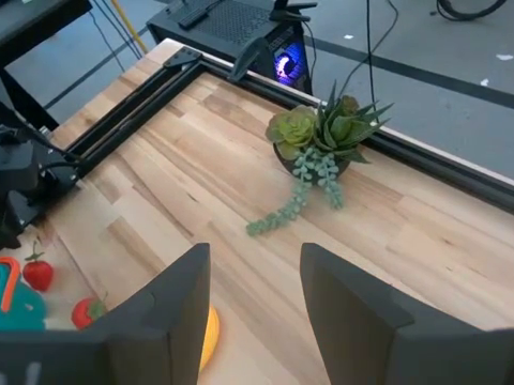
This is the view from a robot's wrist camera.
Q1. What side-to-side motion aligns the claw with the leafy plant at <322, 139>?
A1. Laterally, the leafy plant at <322, 139> lies away from the gripper tips by 9.5 cm right.

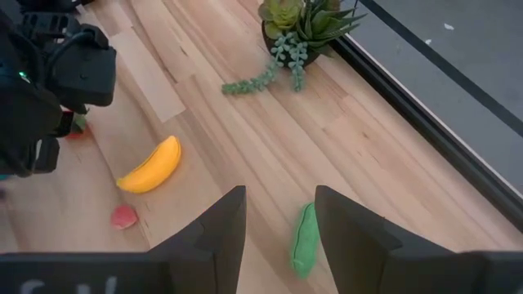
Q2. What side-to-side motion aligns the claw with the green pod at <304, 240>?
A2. Laterally, the green pod at <304, 240> lies away from the gripper tips by 4.1 cm right.

